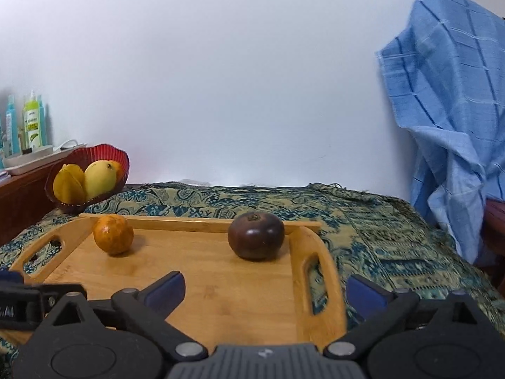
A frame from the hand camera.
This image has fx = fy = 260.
The answer for where the wooden tray located at 235,301 is vertically in the image relative to the red basket located at 83,155 is down.
toward the blue checked cloth located at 463,89, the camera-relative depth direction for the dark purple round fruit located at 255,235: farther
Left/right direction to push the red basket located at 83,155 to the wooden tray located at 235,301: right.
Toward the blue checked cloth located at 463,89, the red basket located at 83,155 must move in the image in this vertical direction: up.
